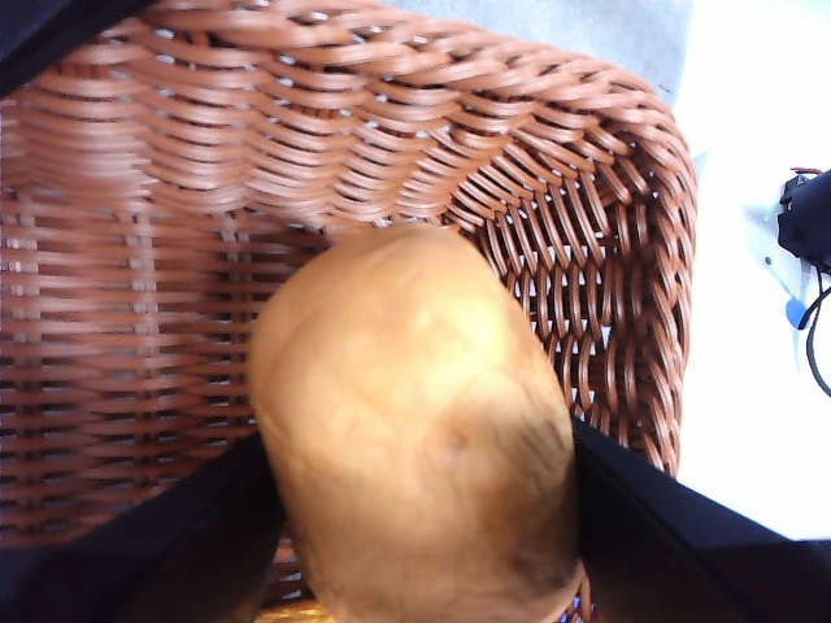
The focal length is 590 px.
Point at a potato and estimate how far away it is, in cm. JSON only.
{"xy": [413, 421], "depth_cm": 9.0}
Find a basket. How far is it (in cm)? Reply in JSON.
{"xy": [203, 146], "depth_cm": 15.1}
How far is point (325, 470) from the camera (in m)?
0.091
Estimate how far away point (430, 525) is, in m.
0.092
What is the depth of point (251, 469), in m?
0.107
